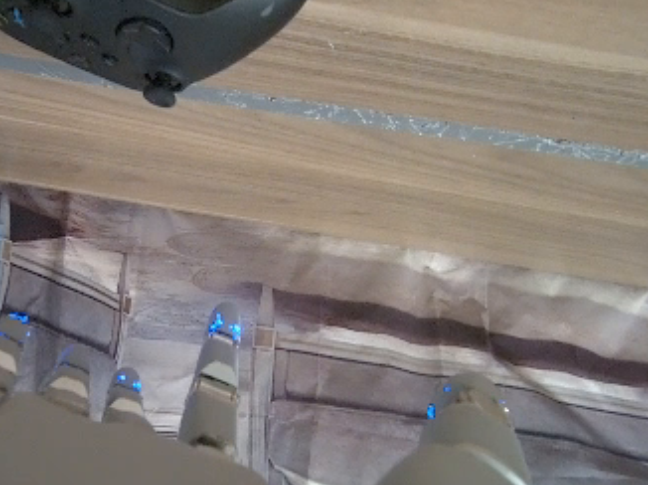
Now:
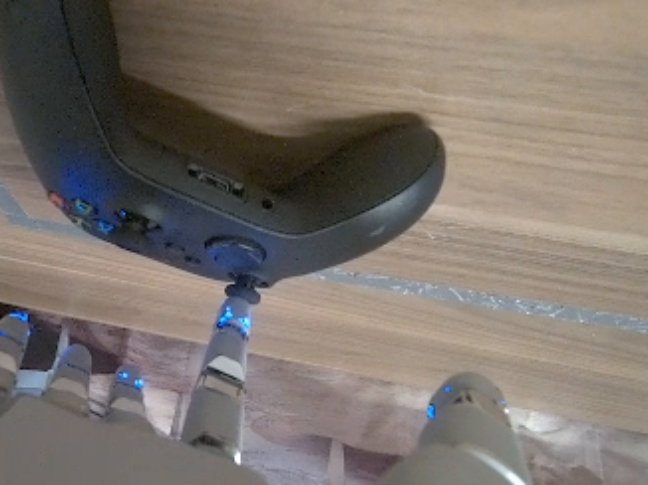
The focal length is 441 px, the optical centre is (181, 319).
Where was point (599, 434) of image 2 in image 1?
[488, 271]
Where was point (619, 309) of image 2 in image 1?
[490, 121]
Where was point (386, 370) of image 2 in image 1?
[312, 219]
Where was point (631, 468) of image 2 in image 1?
[509, 296]
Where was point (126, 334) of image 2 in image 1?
[67, 198]
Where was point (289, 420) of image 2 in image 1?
[225, 270]
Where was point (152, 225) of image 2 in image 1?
[64, 7]
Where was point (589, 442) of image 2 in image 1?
[480, 278]
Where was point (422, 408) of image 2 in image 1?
[343, 255]
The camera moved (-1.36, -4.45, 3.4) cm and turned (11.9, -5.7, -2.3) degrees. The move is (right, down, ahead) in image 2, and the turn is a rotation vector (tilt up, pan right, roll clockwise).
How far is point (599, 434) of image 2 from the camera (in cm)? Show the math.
Match in image 1: (488, 271)
Lens distortion: small, but non-square pixels can throw off triangulation
Depth by eye ≈ 49.3 cm
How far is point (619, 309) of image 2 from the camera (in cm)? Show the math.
Match in image 1: (490, 121)
Lens distortion: small, but non-square pixels can throw off triangulation
Depth by eye ≈ 24.7 cm
